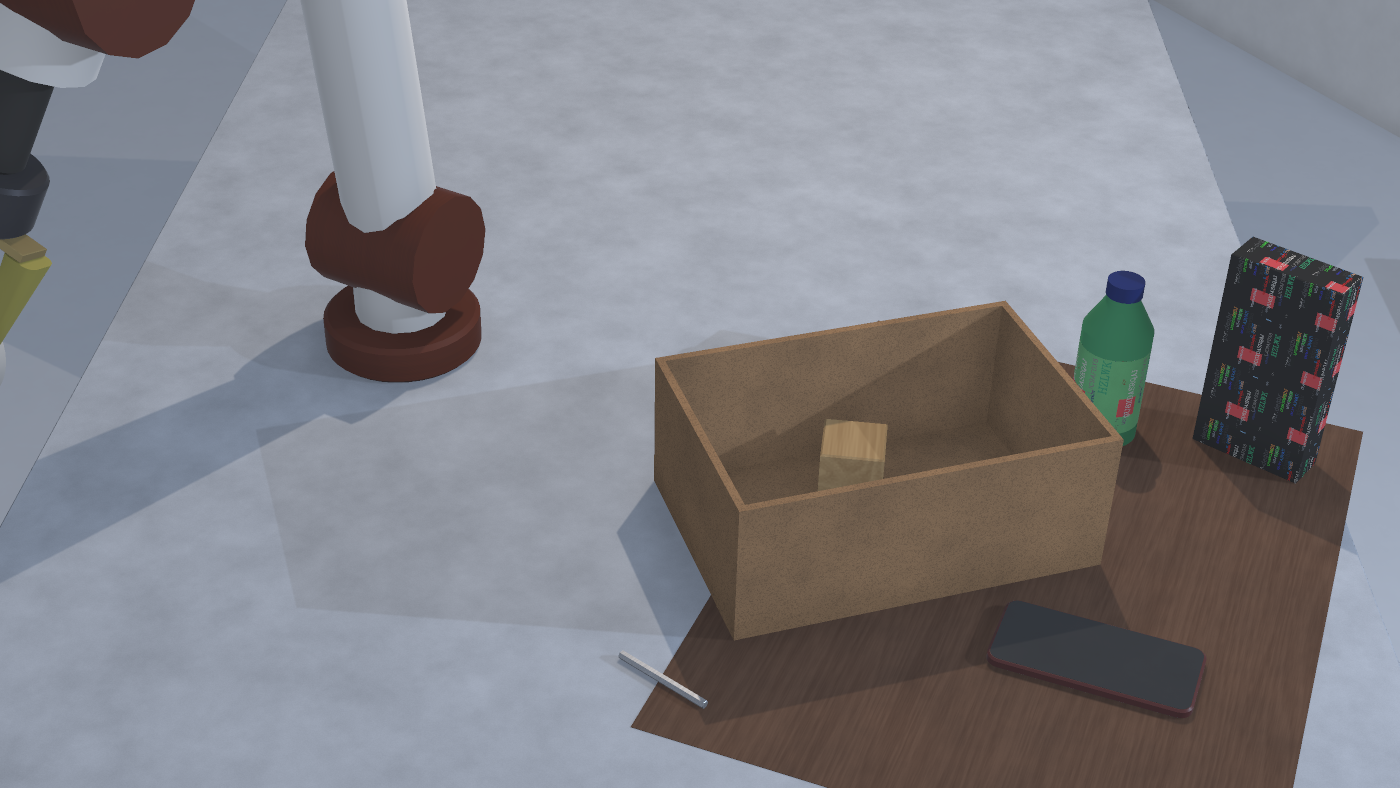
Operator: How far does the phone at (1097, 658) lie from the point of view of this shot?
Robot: 137 cm
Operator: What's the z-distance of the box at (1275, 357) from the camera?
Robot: 152 cm
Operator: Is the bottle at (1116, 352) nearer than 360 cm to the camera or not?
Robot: Yes
